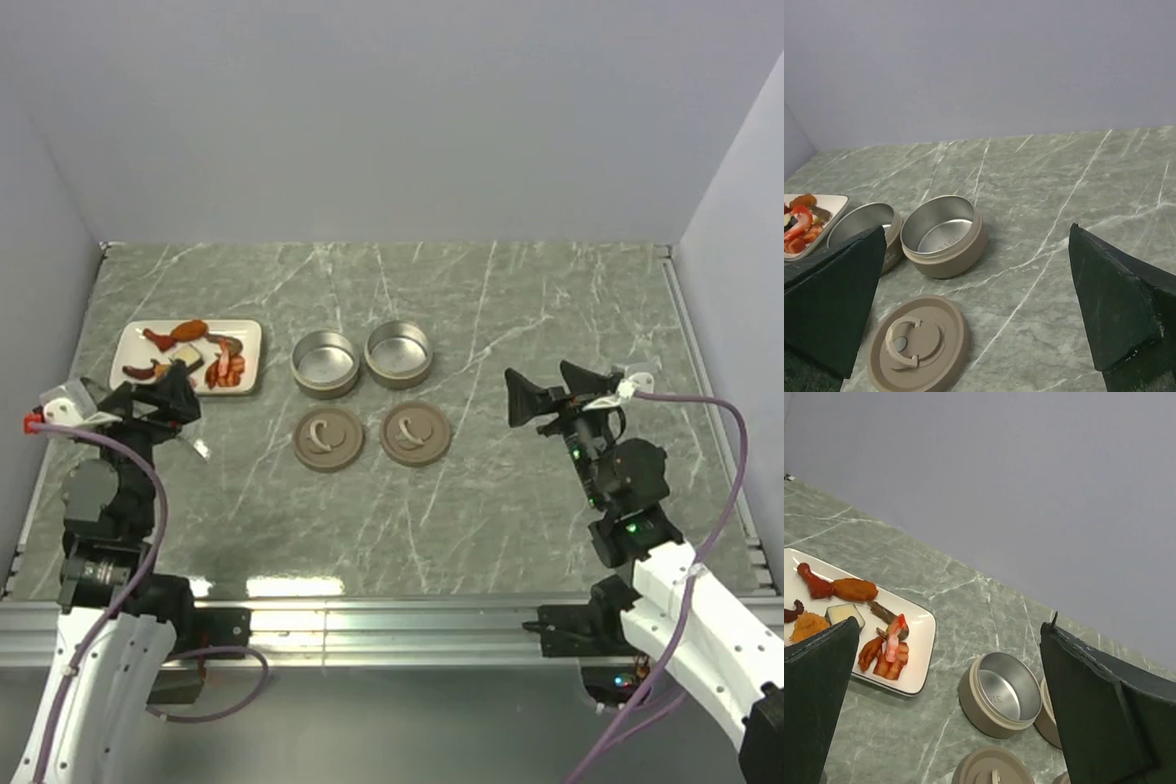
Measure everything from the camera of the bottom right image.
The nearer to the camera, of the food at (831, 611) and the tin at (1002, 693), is the food.
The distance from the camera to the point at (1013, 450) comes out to twenty-three inches.
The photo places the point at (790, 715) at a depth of three inches.
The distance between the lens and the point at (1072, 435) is twenty-two inches.
